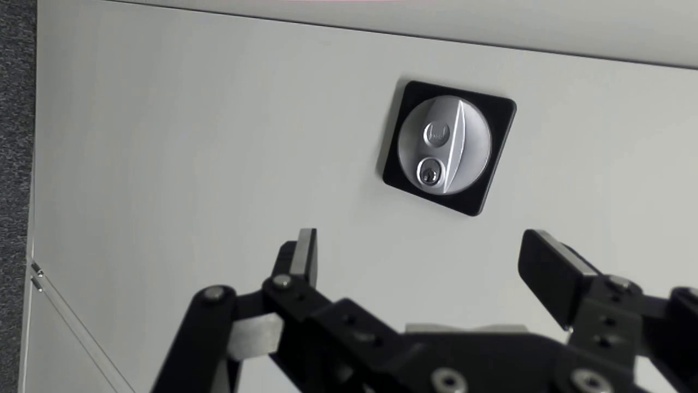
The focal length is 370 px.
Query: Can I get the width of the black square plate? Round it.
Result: roughly 9 centimetres
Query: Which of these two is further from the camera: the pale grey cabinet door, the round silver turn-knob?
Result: That's the pale grey cabinet door.
